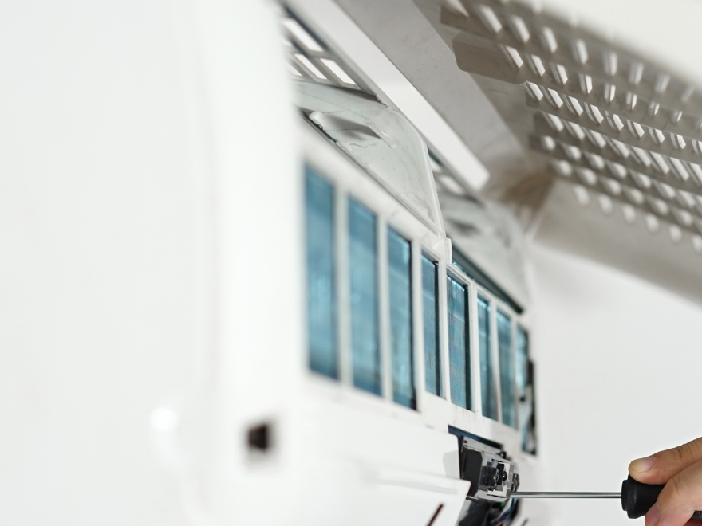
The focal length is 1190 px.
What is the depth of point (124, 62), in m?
0.314
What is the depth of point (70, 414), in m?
0.333
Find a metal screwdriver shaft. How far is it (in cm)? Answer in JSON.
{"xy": [563, 494], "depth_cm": 55.0}
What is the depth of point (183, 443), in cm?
30.3
